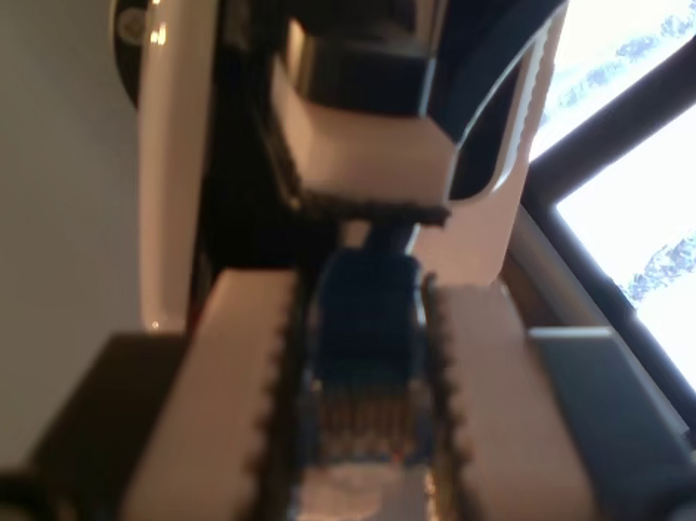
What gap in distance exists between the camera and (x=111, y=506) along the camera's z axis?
0.07m

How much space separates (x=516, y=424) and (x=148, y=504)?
0.04 m

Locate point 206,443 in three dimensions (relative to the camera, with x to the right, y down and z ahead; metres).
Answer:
(-0.013, 0.017, 0.083)

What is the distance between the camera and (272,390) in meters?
0.09

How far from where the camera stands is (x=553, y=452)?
8.1cm

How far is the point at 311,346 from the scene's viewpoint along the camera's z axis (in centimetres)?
11.4

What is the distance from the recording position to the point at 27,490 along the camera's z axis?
7.7cm

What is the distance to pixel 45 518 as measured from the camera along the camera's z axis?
73 mm

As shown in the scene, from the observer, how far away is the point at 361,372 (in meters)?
0.11

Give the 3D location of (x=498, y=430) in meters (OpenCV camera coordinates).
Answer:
(0.014, 0.016, 0.085)

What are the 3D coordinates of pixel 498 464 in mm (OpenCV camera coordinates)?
(14, 18, 80)

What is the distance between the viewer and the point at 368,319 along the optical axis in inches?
4.68

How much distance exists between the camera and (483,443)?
8.3 cm
